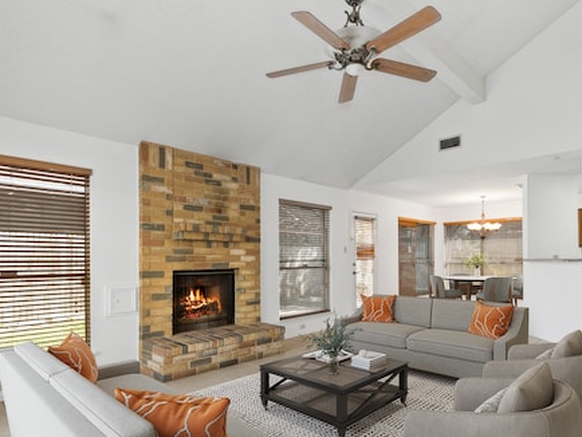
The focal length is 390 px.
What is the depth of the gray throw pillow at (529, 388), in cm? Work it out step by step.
Edges: (500, 400), (553, 400)
Real size: about 22.4 cm
Size in the image = 553 - 500 = 53 px
Depth = focal length * real size / size in the image = 390 * 22.4 / 53 = 164.8 cm
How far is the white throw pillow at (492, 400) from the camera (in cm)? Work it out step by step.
Edges: (474, 412), (506, 390)
Real size: about 17.9 cm
Size in the image = sqrt((506 - 474)^2 + (412 - 390)^2) = 39 px
Depth = focal length * real size / size in the image = 390 * 17.9 / 39 = 179.0 cm
